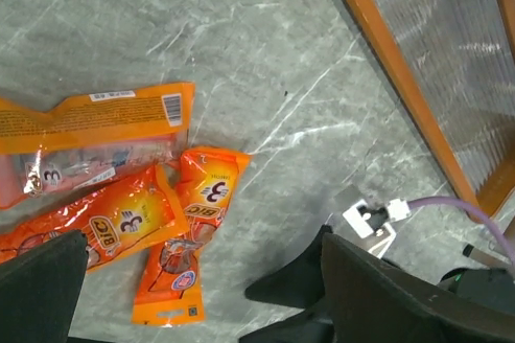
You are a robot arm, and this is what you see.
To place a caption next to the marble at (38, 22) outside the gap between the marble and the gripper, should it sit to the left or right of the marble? Left
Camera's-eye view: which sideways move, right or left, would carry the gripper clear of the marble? Right
